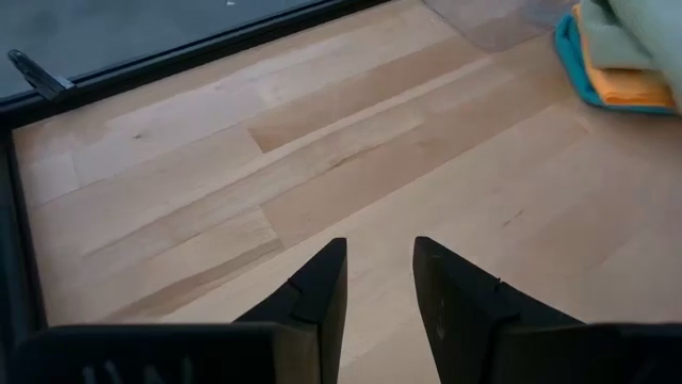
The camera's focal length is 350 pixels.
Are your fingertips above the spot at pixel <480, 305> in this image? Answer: yes
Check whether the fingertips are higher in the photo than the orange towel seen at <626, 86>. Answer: no
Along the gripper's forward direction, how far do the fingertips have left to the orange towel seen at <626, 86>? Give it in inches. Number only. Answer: 10.0
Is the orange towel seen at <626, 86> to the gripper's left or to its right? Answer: right
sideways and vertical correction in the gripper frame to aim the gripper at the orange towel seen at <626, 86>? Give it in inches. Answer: right: 10.4; up: 1.6
